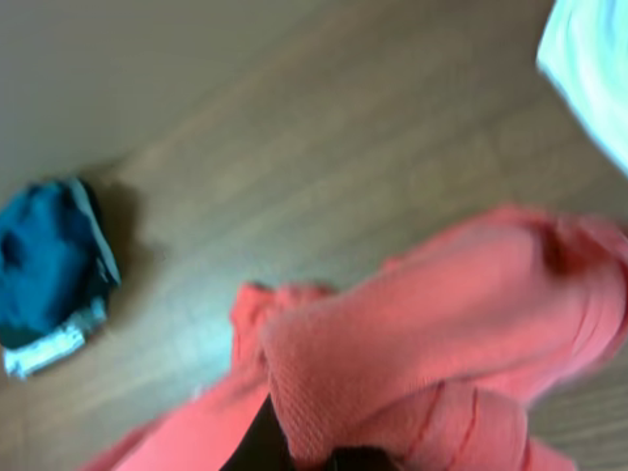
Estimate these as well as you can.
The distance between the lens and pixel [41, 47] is 0.510 metres.
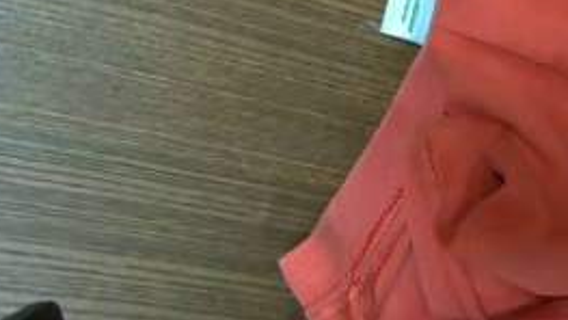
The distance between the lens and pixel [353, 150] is 0.210 metres.
